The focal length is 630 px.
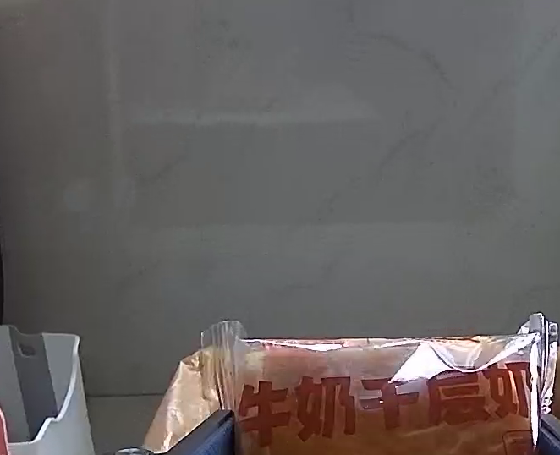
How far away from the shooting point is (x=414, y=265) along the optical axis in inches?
55.97

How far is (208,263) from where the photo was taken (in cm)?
136.9

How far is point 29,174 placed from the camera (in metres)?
1.26

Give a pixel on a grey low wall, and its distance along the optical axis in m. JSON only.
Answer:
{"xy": [395, 167], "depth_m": 1.336}

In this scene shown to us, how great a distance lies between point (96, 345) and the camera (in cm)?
140.7

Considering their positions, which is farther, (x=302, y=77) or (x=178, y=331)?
(x=178, y=331)

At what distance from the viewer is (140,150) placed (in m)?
1.27

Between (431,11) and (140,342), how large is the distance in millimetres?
962

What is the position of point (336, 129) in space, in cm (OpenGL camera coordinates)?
(11.3, 20.2, -129.7)

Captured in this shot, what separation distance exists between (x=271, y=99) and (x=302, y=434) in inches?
46.28

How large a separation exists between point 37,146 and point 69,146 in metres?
0.07

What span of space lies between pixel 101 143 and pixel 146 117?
10.7cm

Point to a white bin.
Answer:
(46, 404)

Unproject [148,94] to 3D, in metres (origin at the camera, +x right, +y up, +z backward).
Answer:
(-0.267, 0.266, -1.235)

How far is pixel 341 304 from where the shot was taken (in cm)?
143.3

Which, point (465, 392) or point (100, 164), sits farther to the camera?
point (100, 164)

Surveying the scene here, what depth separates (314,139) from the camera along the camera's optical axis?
1.30 meters

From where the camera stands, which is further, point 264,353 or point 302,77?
point 302,77

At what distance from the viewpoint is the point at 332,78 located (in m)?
1.26
